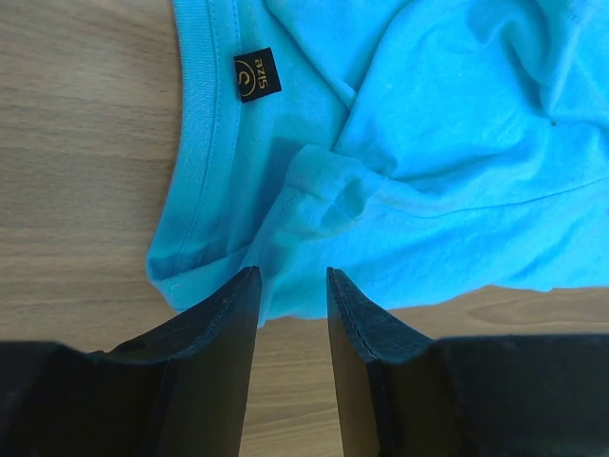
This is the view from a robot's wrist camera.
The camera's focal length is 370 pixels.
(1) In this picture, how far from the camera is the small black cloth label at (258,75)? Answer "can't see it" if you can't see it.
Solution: Its depth is about 14.1 centimeters.
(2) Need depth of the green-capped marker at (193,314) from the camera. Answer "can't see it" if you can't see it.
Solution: can't see it
